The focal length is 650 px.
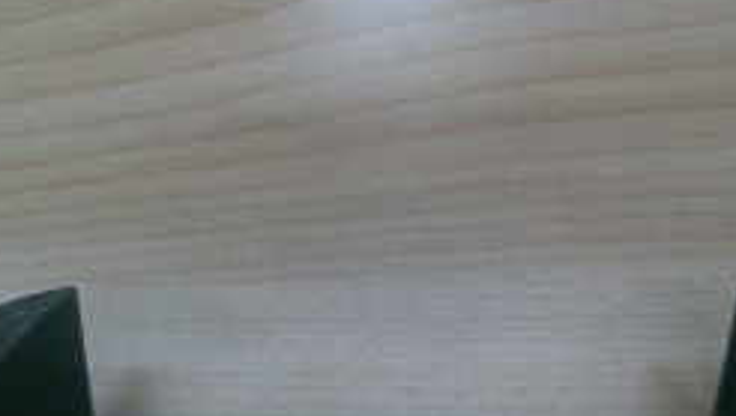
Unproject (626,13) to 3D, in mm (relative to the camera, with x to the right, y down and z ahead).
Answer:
(56, -42, 147)

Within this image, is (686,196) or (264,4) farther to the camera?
(264,4)

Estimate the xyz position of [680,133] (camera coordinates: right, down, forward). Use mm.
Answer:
(61, -14, 131)

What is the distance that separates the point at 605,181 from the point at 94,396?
0.10m

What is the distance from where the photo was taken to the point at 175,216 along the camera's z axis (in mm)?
117

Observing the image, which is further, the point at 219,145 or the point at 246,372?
the point at 219,145

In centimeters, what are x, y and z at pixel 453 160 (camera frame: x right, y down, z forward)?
(1.6, -0.9, 12.6)

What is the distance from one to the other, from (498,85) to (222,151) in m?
0.06

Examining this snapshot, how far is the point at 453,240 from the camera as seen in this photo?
117 millimetres

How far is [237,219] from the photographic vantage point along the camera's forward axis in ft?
0.38

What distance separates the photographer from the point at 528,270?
0.12 m

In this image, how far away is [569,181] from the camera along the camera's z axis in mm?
124

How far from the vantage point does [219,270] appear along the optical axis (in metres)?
0.11

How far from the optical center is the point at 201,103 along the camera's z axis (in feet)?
0.43

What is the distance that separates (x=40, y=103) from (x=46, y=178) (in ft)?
0.06

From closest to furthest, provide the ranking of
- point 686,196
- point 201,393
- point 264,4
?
point 201,393 < point 686,196 < point 264,4

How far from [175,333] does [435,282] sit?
0.04m

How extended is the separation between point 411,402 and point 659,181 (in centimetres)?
6.4

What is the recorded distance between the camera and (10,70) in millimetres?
133

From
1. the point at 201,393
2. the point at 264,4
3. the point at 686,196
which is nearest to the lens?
the point at 201,393

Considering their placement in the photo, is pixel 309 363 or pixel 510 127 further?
pixel 510 127

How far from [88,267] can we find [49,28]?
0.06 meters

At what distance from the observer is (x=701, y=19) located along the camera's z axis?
0.15 m
